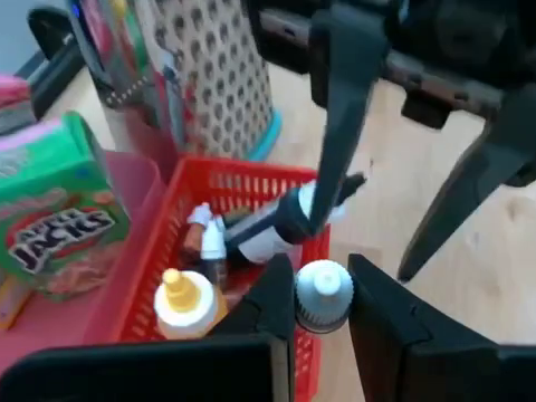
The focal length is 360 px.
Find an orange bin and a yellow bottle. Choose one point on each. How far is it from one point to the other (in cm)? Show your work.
Orange bin: pixel (229, 183), depth: about 27.7 cm
Yellow bottle: pixel (189, 303), depth: about 16.0 cm
Offset in the image plane: about 6.0 cm
Depth offset = 27.7 - 16.0 = 11.7 cm
Straight-line distance = sqrt(offset in the image plane^2 + depth offset^2) = sqrt(6.0^2 + 11.7^2) = 13.1 cm
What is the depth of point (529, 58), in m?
0.128
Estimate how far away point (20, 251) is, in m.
0.203
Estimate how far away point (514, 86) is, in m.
0.134
